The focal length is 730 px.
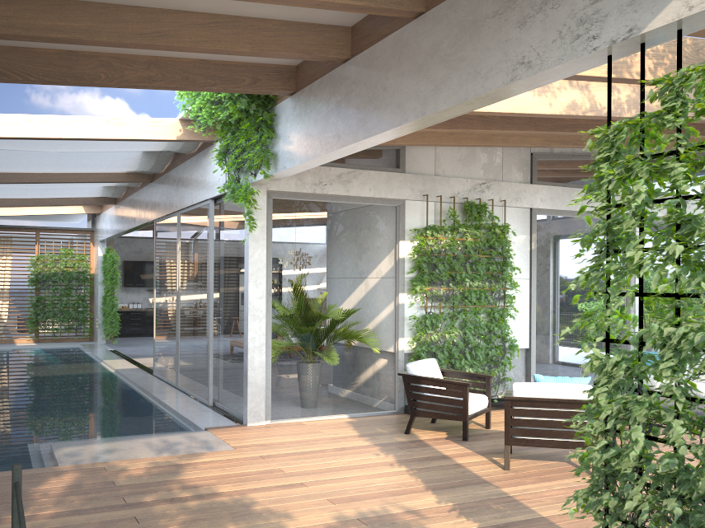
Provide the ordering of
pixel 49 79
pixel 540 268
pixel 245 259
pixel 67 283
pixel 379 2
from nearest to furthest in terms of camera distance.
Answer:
pixel 379 2 → pixel 49 79 → pixel 245 259 → pixel 540 268 → pixel 67 283

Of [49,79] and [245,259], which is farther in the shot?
[245,259]

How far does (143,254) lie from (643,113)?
20677 millimetres

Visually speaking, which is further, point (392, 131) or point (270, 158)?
point (270, 158)

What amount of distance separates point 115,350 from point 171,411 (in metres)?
8.59

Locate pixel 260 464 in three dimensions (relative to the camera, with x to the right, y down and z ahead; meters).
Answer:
(-0.81, 1.76, 6.38)

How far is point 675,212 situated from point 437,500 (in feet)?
9.97

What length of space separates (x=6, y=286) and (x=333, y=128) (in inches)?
653

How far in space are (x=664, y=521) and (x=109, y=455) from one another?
5042 mm

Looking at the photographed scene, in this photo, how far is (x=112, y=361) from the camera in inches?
593

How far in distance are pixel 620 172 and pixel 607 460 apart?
53.2 inches

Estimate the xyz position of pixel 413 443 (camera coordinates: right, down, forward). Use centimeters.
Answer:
(61, 180, 728)

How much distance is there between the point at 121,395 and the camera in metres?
10.8

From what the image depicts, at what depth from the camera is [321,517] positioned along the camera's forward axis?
4.92 metres

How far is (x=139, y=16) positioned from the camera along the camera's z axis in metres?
5.22

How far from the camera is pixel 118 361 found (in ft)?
49.4

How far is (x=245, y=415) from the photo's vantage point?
26.8 feet

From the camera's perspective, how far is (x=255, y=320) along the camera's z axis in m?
8.18

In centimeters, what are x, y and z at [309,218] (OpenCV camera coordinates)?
(-50, -53, 856)

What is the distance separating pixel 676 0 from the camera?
3.12 metres

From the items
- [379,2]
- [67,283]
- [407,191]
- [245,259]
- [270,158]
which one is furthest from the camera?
[67,283]

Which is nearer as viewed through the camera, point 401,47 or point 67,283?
point 401,47

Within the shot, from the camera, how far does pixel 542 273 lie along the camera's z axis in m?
10.1
